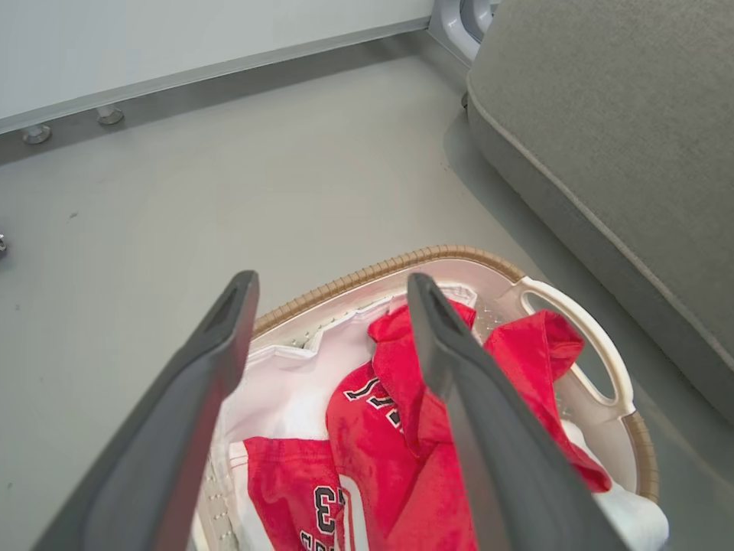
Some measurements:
checking depth order, the spot at pixel (322, 335) or the spot at pixel (199, 57) nearer the camera? The spot at pixel (322, 335)
which is nearer, the spot at pixel (244, 476) or the spot at pixel (610, 282) The spot at pixel (244, 476)
Check which of the spot at pixel (683, 299) and the spot at pixel (472, 99) is farther from the camera. The spot at pixel (472, 99)
If you stretched a string from the spot at pixel (322, 335) straight to the spot at pixel (676, 387), how long would it be? 420 millimetres
